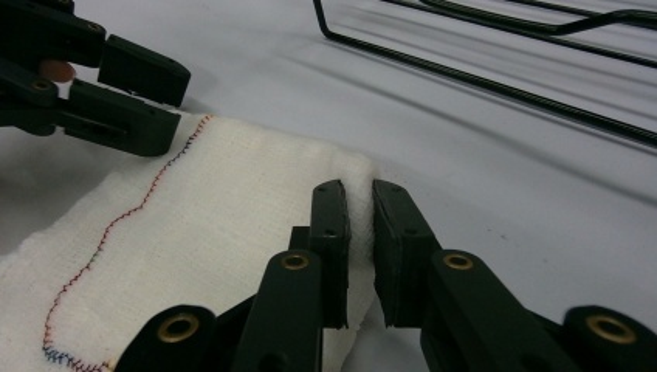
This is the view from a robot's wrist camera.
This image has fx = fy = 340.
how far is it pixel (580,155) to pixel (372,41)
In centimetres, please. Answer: Approx. 12.0 centimetres
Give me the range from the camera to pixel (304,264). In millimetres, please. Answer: Approx. 69 millimetres
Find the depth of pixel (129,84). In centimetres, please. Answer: Approx. 17.3 centimetres
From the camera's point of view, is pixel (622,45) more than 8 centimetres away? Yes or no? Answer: Yes
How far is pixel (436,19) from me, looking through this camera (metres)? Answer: Approx. 0.194 metres
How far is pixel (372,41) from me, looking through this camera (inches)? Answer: Approx. 7.6 inches
